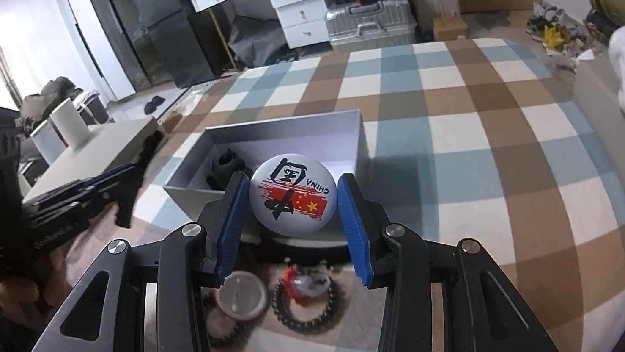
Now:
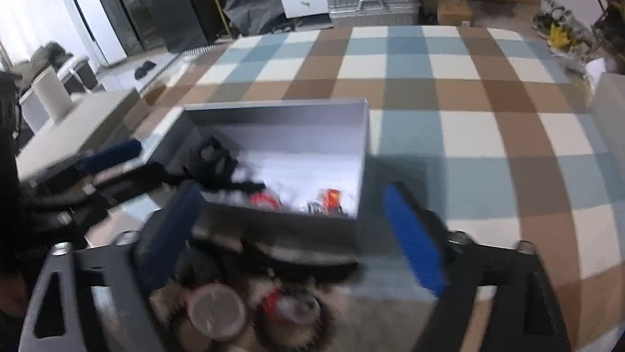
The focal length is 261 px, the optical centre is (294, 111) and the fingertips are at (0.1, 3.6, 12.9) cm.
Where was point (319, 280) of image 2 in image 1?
[329, 262]
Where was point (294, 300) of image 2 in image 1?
[308, 278]
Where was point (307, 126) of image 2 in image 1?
[310, 137]
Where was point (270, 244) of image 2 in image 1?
[286, 234]
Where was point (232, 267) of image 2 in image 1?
[253, 257]
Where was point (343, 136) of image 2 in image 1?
[340, 142]
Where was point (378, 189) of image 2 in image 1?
[377, 184]
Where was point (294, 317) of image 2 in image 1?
[308, 291]
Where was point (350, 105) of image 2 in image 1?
[344, 115]
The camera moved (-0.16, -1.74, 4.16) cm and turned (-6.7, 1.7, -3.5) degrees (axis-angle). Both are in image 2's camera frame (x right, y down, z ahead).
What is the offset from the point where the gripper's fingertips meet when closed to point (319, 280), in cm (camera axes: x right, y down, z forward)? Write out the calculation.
Same point in image 1: (329, 262)
Lens distortion: too large to triangulate
Depth by eye ≈ 14.6 cm
Right of the camera ≈ 1.6 cm
Down from the camera ≈ 11.1 cm
Offset = (right, down, depth) - fingertips = (1.6, 11.1, 14.6) - (0.1, 3.6, 12.9) = (1.5, 7.5, 1.7) cm
Between the fingers? no
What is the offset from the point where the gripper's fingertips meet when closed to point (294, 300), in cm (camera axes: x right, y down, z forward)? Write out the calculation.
Same point in image 1: (308, 278)
Lens distortion: too large to triangulate
Depth by eye ≈ 13.1 cm
Right of the camera ≈ 0.0 cm
Down from the camera ≈ 11.7 cm
Offset = (right, down, depth) - fingertips = (0.0, 11.7, 13.1) - (0.1, 3.6, 12.9) = (-0.1, 8.1, 0.2) cm
Between the fingers? no
